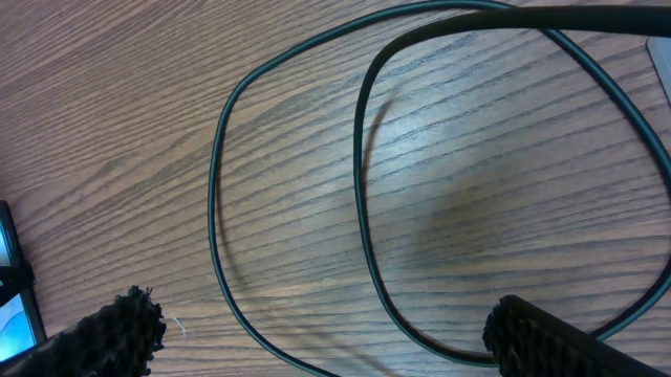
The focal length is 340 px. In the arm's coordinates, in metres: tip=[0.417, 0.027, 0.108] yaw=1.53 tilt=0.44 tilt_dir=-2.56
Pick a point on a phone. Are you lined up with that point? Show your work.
Phone: at (22, 329)
Spot straight below the gripper: (384, 230)
Error right in the picture: about -0.318 m
Error up in the picture: about -0.108 m
Picture right, in the arm's axes = (cos(yaw), sin(yaw)) = (cos(1.53), sin(1.53)) = (0.041, 0.999)
Picture up, in the arm's axes = (-sin(yaw), cos(yaw)) = (-0.999, 0.041)
Move = error right * picture right + error up * picture up = -0.318 * (0.041, 0.999) + (-0.108) * (-0.999, 0.041) = (0.095, -0.322) m
New position = tip + move = (0.417, 0.027) + (0.095, -0.322) = (0.512, -0.295) m
Distance to move = sqrt(0.095^2 + (-0.322)^2) = 0.336 m
Lined up (within 0.02 m)? 0.336 >= 0.02, so no
